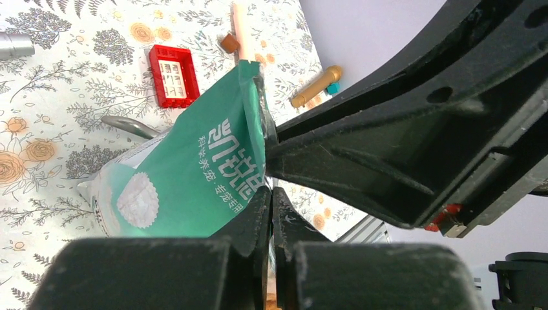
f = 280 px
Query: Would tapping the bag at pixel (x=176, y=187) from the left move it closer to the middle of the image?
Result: yes
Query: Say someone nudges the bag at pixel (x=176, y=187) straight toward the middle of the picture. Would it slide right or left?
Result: right
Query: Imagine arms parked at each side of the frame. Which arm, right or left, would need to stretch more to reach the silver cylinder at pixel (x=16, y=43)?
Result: right
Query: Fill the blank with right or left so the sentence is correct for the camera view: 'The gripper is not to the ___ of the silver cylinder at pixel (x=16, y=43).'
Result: left
